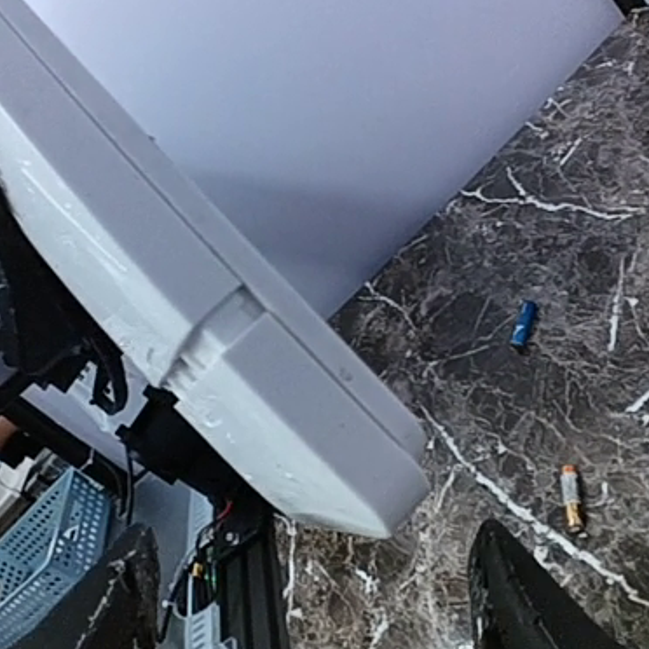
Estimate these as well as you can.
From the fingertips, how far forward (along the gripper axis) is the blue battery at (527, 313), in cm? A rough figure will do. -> 33
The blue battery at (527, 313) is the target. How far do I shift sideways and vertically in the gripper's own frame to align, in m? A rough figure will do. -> right by 0.17 / down by 0.15
